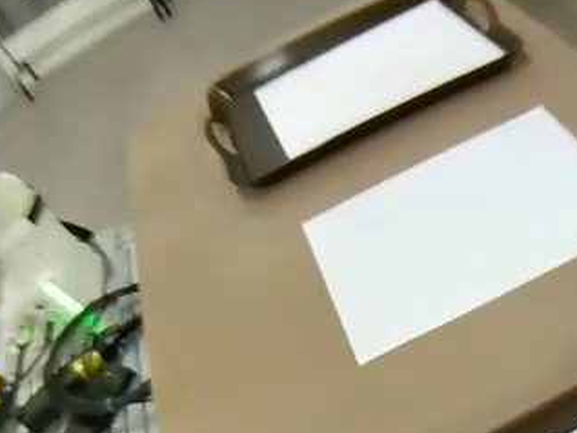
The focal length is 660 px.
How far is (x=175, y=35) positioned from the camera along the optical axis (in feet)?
13.980

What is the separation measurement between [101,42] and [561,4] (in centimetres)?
360.1

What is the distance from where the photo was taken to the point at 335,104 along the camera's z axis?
0.846m

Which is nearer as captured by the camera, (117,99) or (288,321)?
(288,321)

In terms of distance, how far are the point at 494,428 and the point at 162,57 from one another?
395.2 centimetres

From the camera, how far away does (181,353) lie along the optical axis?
0.659m

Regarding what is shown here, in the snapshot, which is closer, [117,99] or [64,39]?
[117,99]

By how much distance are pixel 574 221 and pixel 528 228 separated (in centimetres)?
4.3

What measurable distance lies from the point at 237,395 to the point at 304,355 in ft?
0.239

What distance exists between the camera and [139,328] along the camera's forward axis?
36.14 inches

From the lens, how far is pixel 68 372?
89.9 cm

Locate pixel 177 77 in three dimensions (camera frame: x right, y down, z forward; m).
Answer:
(-0.652, -0.812, 3.743)

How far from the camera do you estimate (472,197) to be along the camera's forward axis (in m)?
0.629

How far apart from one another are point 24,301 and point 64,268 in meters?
0.089

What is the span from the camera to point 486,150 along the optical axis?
67.1 centimetres

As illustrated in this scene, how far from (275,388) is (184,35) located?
392.0cm

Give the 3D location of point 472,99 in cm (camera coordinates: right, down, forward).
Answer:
(21.1, -14.2, 74.5)

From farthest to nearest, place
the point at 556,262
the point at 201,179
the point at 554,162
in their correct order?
the point at 201,179, the point at 554,162, the point at 556,262

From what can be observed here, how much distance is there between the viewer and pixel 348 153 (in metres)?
0.765

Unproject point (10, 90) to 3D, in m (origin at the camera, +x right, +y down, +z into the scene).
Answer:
(-2.298, -1.088, 5.045)

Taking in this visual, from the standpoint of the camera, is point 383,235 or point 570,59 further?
point 570,59

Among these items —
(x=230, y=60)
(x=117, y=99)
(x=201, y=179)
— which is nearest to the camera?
(x=201, y=179)

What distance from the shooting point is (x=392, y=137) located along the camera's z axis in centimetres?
75.5
